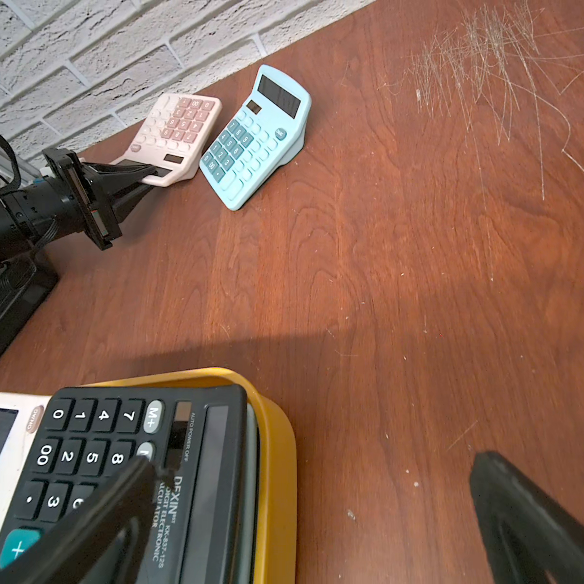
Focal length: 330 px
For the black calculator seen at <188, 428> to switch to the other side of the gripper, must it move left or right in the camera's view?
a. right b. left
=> a.
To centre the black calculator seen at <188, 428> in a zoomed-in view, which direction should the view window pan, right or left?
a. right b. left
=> b.
